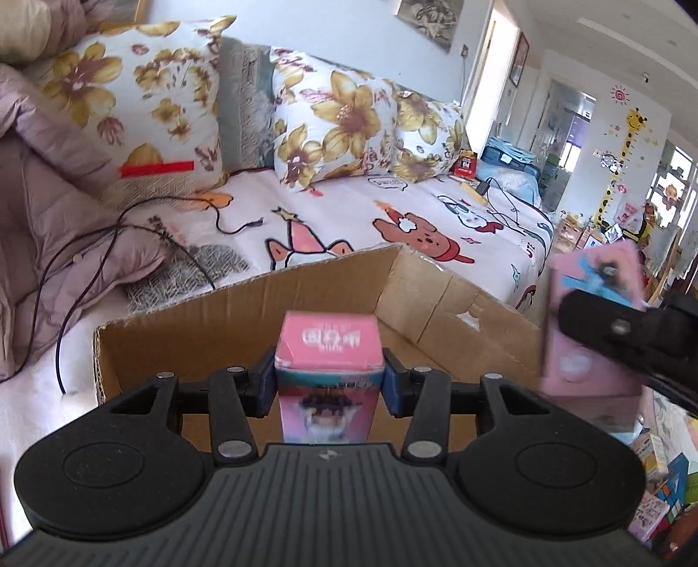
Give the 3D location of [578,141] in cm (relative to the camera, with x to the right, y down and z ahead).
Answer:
(365.3, -199.8, 345.1)

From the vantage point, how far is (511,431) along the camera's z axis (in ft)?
0.197

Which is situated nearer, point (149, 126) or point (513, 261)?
point (149, 126)

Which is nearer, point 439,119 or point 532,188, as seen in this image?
point 439,119

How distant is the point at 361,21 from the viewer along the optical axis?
96.7cm

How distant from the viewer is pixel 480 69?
1741 mm

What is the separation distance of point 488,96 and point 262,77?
2556mm

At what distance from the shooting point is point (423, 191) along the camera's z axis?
1.232 meters

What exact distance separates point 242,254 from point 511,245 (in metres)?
0.971

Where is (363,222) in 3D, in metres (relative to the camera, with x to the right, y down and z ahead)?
(0.080, -0.138, 0.831)

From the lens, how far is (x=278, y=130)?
33.16 inches

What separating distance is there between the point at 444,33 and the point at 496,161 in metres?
0.853

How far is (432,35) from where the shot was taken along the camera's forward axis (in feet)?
4.130

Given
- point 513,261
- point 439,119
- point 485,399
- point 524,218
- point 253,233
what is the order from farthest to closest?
1. point 524,218
2. point 439,119
3. point 513,261
4. point 253,233
5. point 485,399

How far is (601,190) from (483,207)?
3.151 metres

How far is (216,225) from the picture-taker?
602mm

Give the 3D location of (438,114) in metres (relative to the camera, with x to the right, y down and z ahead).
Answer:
(0.448, -0.678, 1.195)

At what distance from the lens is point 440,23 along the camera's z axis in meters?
1.234

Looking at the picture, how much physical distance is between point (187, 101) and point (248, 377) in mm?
595

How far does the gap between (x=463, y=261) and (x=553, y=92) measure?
163.24 inches

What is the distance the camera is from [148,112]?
17.97 inches

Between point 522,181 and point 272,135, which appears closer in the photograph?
point 272,135

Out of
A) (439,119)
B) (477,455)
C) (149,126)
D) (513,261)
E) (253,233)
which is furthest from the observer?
(439,119)
